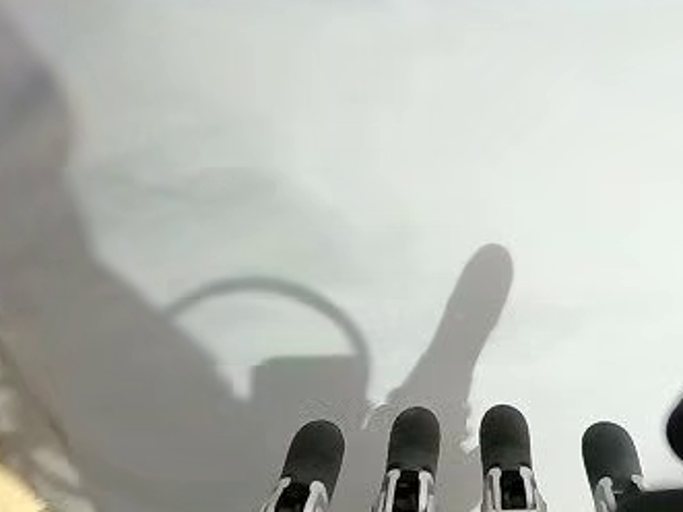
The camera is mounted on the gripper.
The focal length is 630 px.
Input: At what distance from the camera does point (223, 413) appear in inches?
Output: 7.9
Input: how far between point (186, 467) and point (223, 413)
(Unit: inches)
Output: 0.7
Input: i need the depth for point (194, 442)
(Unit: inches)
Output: 7.9
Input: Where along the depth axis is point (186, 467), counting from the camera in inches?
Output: 7.9
